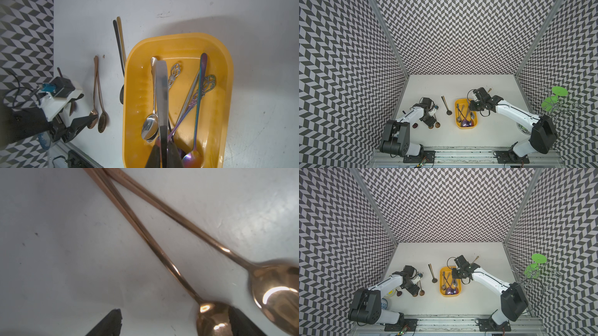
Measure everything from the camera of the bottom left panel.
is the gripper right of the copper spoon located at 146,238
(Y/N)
Y
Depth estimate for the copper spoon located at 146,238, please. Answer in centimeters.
8.3
